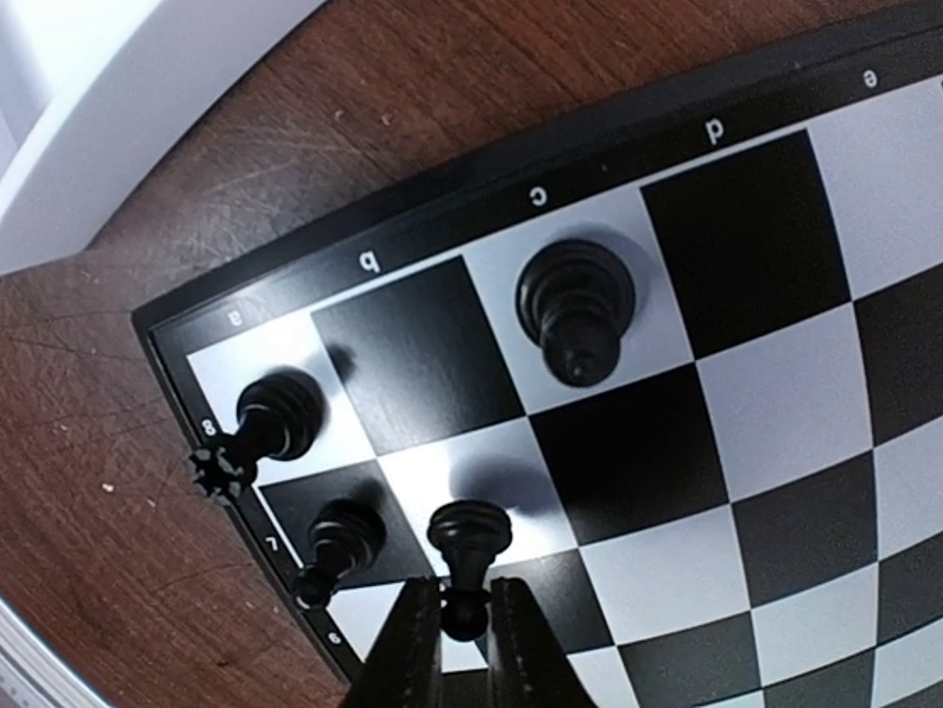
(1) gripper to the white tray at pixel column 78, row 24: go left or go right?
Solution: Left.
(2) how much sideways and how much vertical for the gripper to target the tiny black plastic chessman at pixel column 281, row 408
Solution: 1.4 inches left; 1.0 inches up.
(3) How far does the arm still need to advance before the fingertips are even with the tiny black plastic chessman at pixel column 281, row 408?
Solution: 0.9 inches.
(4) Should the TCP slide left or right to align with the black-and-grey chessboard at pixel column 749, row 514?
Solution: Right.
(5) Need the vertical delta between the gripper's pointing axis and the white tray at pixel column 78, row 24 in end-effector coordinates.
Solution: 4.2 inches up.
(6) What is the remaining forward travel for the fingers to reach the black-and-grey chessboard at pixel column 749, row 514?
Solution: 0.4 inches.
